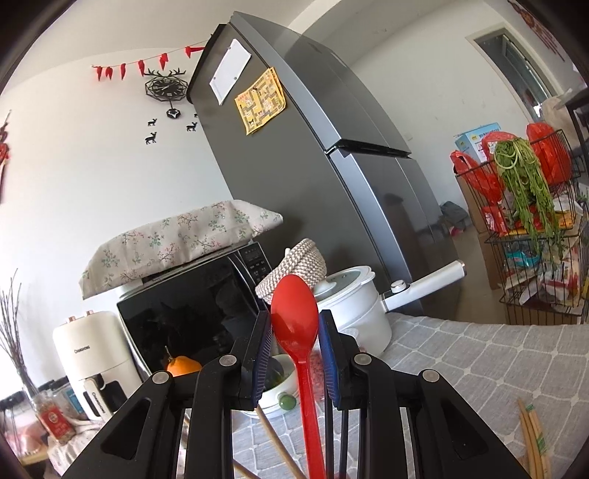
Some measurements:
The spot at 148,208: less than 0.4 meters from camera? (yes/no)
No.
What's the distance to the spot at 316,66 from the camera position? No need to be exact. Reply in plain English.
Somewhere near 0.70 meters.
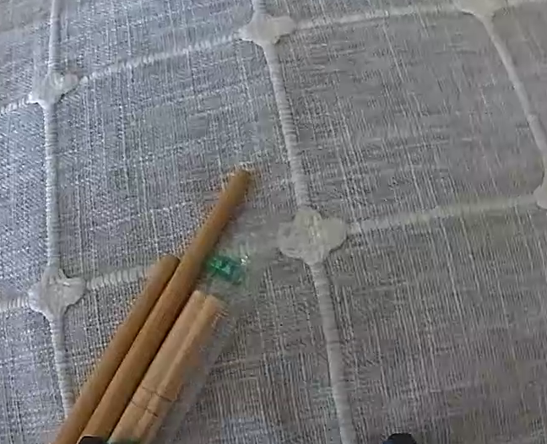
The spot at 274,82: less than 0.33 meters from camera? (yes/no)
Yes.
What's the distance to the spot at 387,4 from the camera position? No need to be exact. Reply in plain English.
Somewhere near 0.16 meters.
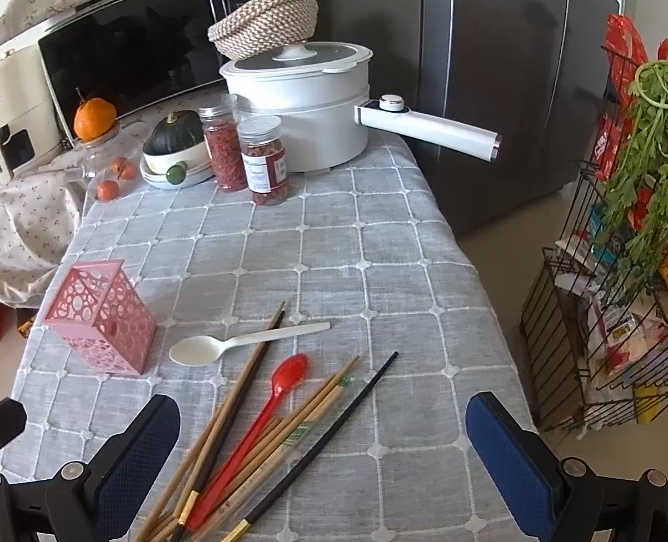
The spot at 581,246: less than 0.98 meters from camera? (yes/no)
Yes.
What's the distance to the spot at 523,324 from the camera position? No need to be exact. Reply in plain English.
Somewhere near 0.64 meters.
